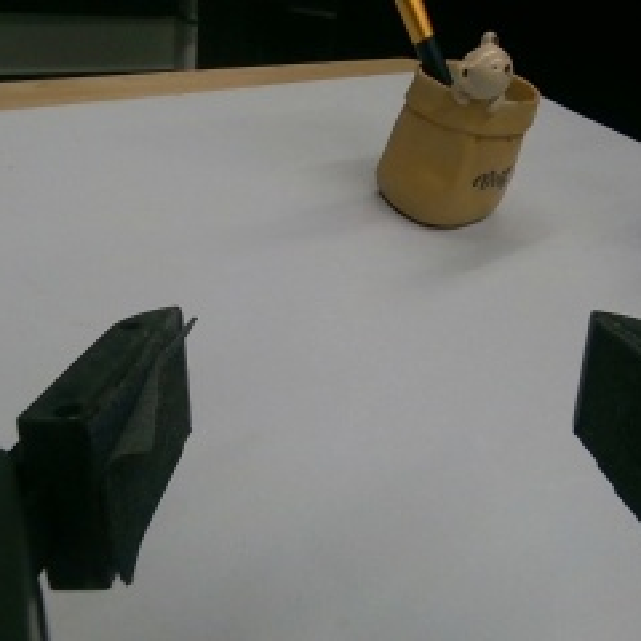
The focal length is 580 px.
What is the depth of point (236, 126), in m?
0.415
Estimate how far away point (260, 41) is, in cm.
181.6
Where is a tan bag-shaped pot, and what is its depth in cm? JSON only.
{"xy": [444, 166], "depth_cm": 32.7}
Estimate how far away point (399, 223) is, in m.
0.351
